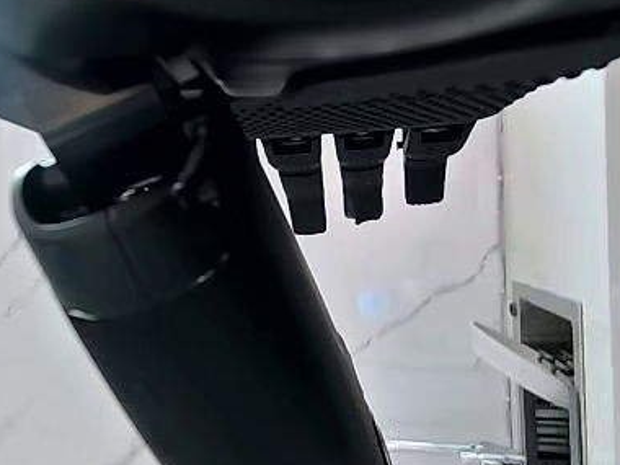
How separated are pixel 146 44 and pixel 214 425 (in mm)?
47

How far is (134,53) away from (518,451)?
89.0 centimetres

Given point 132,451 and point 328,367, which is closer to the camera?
point 328,367

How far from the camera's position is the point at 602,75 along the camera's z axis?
1.284ft

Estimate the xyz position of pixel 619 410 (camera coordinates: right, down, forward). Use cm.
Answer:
(23.3, 13.5, 37.4)

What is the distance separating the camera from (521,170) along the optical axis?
0.709 m

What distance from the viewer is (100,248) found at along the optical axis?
52 mm

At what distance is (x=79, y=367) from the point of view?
0.988 metres

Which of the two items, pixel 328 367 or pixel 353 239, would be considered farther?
pixel 353 239

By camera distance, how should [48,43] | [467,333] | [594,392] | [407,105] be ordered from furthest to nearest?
[467,333], [594,392], [407,105], [48,43]

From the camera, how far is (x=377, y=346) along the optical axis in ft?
3.021

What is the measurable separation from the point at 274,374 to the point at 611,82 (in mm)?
419

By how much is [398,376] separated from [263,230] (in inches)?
35.67

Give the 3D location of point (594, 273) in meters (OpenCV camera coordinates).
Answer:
(0.235, 0.035, 0.414)

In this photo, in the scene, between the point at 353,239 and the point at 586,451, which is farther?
the point at 353,239

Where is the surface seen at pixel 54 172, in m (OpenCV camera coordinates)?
(-0.029, -0.007, 0.056)

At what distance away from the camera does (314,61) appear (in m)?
0.056

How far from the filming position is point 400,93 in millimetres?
67

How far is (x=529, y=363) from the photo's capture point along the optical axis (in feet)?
1.801

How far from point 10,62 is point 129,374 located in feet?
0.125

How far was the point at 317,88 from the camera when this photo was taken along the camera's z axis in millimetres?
61

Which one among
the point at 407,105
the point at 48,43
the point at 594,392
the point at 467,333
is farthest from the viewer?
the point at 467,333

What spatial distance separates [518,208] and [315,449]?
74.3 centimetres
